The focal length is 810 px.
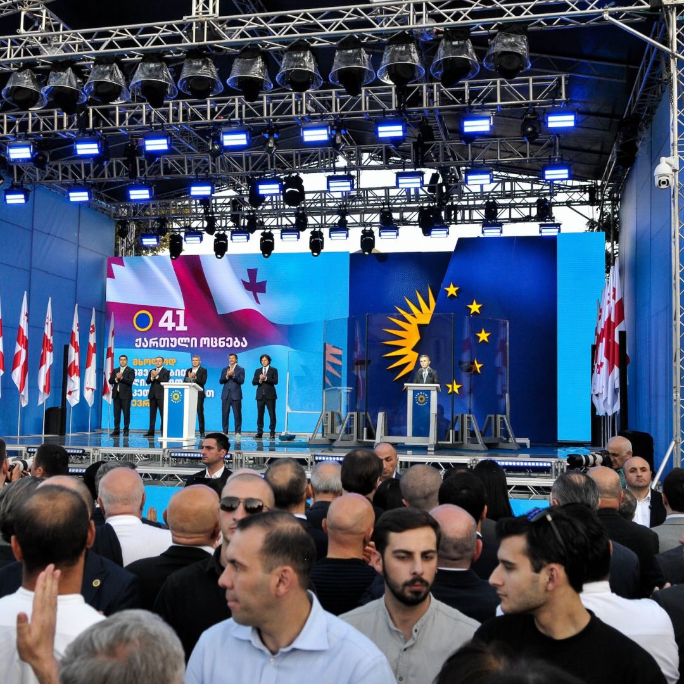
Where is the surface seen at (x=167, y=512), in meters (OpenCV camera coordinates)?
(-0.67, 0.65, 3.11)

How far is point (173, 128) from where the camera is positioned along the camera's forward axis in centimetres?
1440

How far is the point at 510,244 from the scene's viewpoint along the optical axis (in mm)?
18484

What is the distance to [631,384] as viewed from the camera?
52.6ft

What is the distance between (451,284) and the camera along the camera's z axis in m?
18.7

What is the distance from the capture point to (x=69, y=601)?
197 cm

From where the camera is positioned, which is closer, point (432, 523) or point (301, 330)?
point (432, 523)

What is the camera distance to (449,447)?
1223 centimetres

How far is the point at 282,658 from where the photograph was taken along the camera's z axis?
6.00 feet

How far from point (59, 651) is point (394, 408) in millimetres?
10557

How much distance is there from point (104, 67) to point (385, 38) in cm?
358

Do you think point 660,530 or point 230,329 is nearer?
point 660,530

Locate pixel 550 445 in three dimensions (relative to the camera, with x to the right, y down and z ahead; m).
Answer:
(4.37, 2.17, 16.94)

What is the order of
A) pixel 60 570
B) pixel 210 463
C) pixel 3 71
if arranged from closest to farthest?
pixel 60 570 → pixel 210 463 → pixel 3 71

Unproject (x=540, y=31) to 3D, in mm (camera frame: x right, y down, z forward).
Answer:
(2903, -4542, 11828)

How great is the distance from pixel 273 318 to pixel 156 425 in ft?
12.4

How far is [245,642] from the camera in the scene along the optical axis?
188 cm

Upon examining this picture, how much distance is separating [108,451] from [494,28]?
7609 millimetres

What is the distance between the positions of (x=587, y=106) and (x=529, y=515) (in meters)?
13.4

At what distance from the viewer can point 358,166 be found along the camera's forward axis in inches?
635

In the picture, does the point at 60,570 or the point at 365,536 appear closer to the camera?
the point at 60,570

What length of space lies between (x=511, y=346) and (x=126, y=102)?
32.3ft

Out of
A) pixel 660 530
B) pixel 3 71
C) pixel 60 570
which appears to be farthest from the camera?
pixel 3 71
